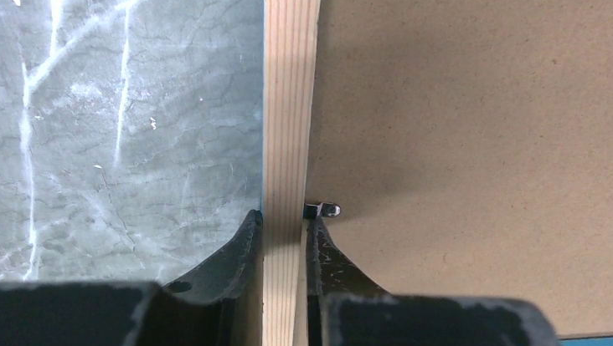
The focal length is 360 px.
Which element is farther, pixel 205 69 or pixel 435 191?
pixel 435 191

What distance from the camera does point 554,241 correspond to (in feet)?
0.570

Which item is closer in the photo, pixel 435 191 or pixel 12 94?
pixel 12 94

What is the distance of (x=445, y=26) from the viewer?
0.383ft

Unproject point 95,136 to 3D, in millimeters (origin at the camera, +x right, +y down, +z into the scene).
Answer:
(-76, -13, 130)

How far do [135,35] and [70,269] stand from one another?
0.116m

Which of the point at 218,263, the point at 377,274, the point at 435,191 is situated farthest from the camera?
the point at 377,274

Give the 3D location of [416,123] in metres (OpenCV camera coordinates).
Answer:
(0.041, -0.018, 0.133)

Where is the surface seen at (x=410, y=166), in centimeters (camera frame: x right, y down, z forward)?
(4.1, -0.2, 14.3)

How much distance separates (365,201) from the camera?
0.150 metres

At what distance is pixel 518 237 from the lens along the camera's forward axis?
170mm

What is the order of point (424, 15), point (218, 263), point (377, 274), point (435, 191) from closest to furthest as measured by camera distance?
point (218, 263) → point (424, 15) → point (435, 191) → point (377, 274)

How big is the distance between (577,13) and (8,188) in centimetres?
21.3

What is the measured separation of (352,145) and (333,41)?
0.039 m

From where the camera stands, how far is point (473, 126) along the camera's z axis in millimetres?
136

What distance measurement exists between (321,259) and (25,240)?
13.7cm

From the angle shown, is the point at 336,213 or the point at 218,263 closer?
the point at 218,263

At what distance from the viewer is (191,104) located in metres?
0.127

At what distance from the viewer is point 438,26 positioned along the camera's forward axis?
11.7 centimetres

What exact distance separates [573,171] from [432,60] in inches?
3.37

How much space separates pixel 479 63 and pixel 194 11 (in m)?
0.095

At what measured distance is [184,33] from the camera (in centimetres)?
11.4

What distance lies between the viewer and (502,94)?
13.1 centimetres
